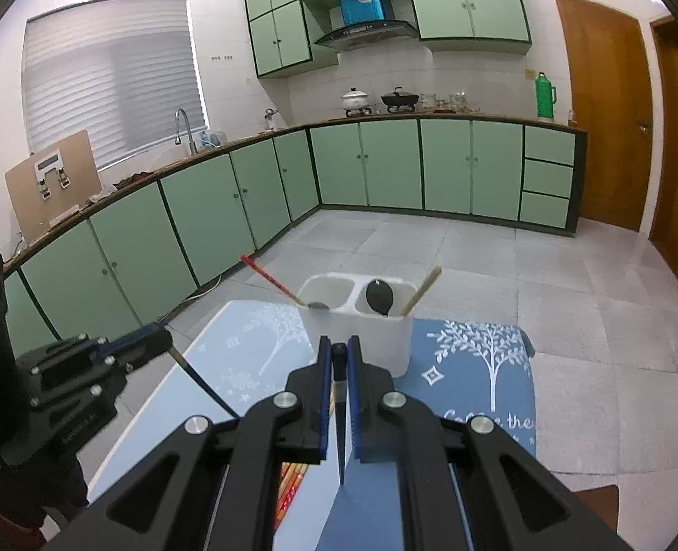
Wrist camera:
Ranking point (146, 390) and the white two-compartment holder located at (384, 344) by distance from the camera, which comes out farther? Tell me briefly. It's point (146, 390).
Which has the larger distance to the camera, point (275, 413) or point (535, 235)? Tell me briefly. Point (535, 235) is the farther one.
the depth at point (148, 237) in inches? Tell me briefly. Point (148, 237) sits about 48.3 inches away.
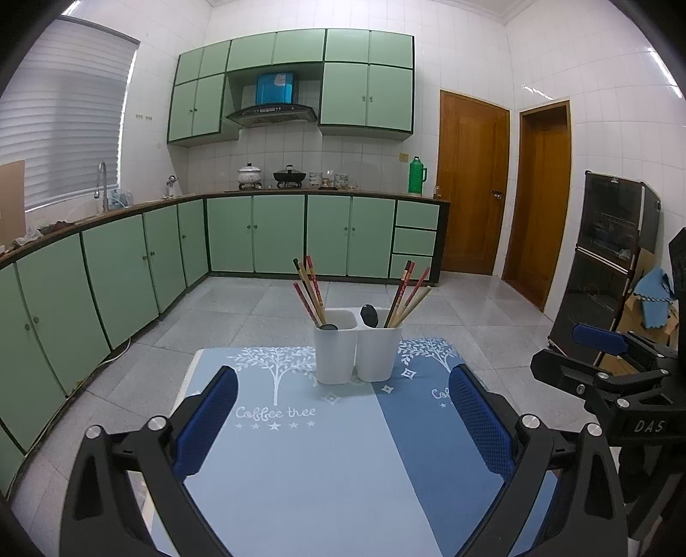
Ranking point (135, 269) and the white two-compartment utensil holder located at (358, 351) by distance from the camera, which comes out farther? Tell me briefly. It's point (135, 269).
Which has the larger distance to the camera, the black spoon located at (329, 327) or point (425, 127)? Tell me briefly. Point (425, 127) is the farther one.
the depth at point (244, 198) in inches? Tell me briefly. Point (244, 198) sits about 80.3 inches away.
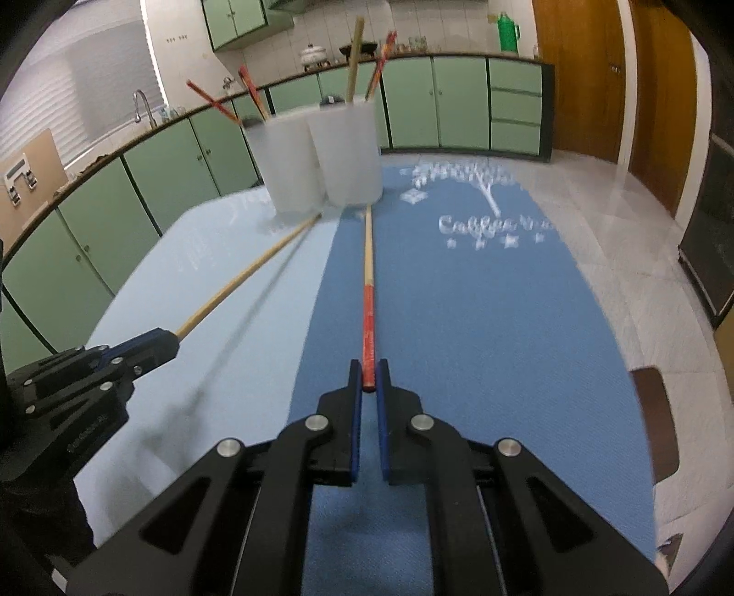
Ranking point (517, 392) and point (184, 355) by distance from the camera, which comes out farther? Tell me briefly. It's point (184, 355).
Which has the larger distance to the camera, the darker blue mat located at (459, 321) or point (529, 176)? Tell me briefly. Point (529, 176) is the farther one.
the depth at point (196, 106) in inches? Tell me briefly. Point (196, 106) sits about 63.1 inches away.
